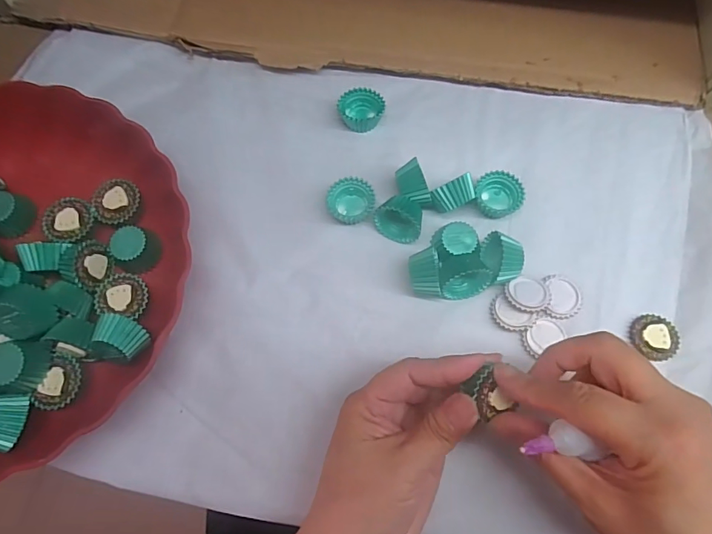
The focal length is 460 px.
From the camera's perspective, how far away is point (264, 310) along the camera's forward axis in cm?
30.5

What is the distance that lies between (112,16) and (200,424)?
32.2 cm

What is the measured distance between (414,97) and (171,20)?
0.204 metres

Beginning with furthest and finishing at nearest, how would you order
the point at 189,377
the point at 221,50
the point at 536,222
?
the point at 221,50 → the point at 536,222 → the point at 189,377

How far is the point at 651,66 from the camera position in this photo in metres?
0.355

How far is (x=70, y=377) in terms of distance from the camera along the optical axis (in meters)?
0.280

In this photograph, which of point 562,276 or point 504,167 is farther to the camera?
point 504,167

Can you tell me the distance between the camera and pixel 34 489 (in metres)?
0.438

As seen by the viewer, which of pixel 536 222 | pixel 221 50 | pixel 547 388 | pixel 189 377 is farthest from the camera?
pixel 221 50

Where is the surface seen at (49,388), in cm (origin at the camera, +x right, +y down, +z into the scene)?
(-18.4, 7.3, 27.6)

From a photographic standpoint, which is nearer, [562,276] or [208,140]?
[562,276]

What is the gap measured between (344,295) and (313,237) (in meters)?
0.048

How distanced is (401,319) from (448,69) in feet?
0.656

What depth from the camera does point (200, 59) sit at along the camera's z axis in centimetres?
36.6

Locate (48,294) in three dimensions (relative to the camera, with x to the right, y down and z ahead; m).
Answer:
(-0.186, 0.017, 0.278)

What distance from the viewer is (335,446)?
0.249 meters

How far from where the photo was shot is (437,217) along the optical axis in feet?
1.069

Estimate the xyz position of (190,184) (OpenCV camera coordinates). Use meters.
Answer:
(-0.118, -0.059, 0.328)

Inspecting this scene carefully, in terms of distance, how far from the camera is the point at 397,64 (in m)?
0.358

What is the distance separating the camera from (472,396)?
23.2 cm

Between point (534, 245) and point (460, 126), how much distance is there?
0.353ft

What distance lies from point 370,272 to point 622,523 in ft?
0.624
